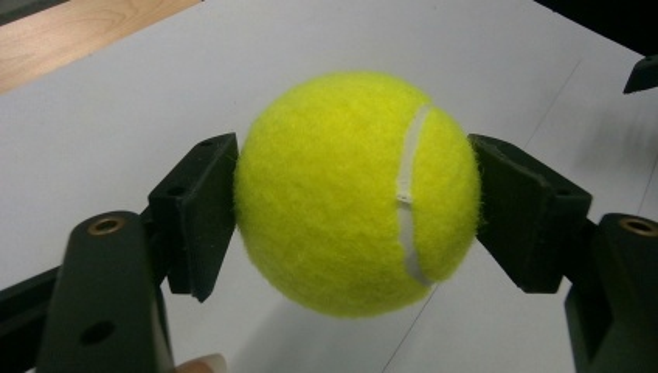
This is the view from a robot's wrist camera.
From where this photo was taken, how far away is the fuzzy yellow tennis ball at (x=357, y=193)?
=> 3.0 in.
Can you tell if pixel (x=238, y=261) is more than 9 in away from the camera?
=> Nope.
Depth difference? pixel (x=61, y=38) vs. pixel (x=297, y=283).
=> 7.9 in.
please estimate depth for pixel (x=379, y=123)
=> 3.2 in.
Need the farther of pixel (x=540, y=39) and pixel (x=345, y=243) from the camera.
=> Pixel (x=540, y=39).
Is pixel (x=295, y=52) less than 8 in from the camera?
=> Nope.
